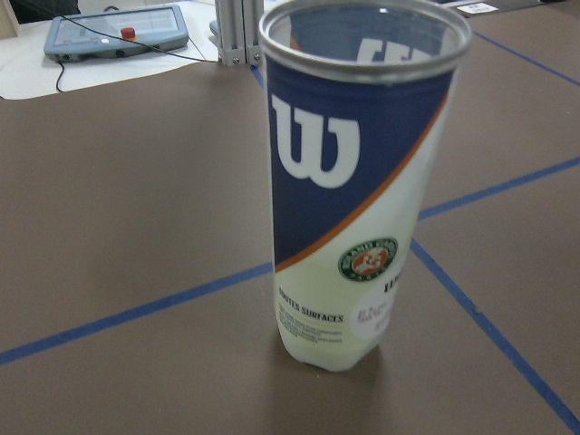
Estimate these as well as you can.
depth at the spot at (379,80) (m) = 0.14
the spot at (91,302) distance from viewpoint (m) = 0.32
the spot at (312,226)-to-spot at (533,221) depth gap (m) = 0.18
